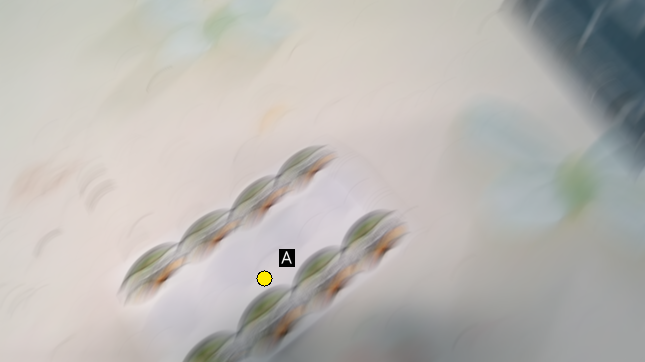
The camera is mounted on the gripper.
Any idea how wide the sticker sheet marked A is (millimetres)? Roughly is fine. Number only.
68
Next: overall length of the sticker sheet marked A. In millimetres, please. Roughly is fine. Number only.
124
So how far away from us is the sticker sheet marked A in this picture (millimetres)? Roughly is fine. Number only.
194
